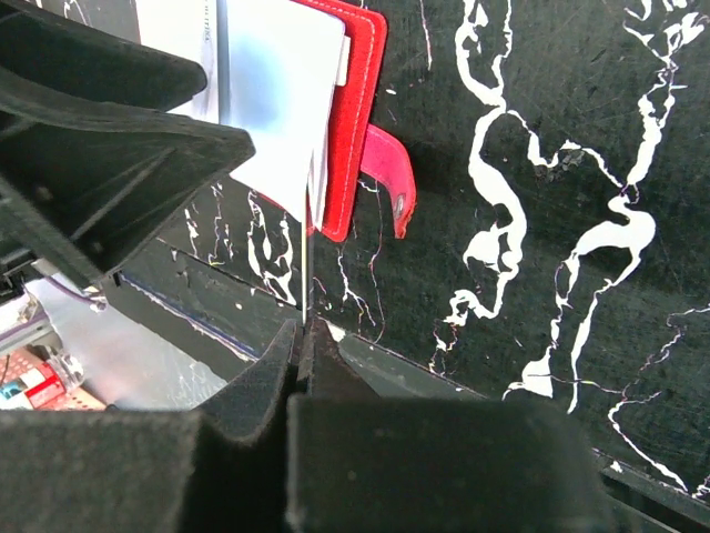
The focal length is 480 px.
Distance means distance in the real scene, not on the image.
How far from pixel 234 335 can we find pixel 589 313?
0.264 metres

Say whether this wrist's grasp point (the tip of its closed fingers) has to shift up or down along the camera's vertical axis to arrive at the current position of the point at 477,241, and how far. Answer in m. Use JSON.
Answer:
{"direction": "up", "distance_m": 0.029}

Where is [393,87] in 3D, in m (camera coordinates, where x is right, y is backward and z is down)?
(0.015, -0.189, -0.070)

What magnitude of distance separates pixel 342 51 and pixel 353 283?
115mm

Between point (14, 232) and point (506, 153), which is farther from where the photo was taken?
point (506, 153)

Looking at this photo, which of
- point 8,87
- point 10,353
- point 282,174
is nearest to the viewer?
point 8,87

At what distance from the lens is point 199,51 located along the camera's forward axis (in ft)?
0.759

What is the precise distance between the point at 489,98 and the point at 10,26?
17.6 centimetres

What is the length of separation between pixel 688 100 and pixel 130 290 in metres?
0.460

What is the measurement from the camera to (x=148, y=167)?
0.551 ft

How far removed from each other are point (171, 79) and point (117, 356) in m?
0.496

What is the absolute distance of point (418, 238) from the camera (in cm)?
21.5

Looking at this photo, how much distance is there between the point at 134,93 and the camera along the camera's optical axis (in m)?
0.211

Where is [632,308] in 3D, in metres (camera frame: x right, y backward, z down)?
(0.096, -0.170, 0.014)

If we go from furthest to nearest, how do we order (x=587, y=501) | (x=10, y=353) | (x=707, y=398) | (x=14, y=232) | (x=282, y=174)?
(x=10, y=353) → (x=282, y=174) → (x=707, y=398) → (x=14, y=232) → (x=587, y=501)

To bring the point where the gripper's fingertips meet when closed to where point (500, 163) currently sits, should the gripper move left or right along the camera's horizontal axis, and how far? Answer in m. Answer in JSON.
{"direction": "right", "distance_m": 0.068}

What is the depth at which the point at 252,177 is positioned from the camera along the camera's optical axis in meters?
0.252

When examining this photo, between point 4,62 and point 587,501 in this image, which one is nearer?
point 587,501

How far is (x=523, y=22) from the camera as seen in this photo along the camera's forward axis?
15.1 cm

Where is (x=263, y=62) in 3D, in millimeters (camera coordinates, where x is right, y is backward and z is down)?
(-40, -208, -89)

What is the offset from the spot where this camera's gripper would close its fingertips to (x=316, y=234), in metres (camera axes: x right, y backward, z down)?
(-0.005, -0.107, -0.036)

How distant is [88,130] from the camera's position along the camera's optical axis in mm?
143

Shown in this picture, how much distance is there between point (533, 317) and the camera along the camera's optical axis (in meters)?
0.197

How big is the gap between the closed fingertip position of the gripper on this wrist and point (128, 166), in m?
0.086

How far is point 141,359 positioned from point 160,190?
1.389 feet

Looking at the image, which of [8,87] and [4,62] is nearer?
[8,87]

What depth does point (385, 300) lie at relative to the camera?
245 mm
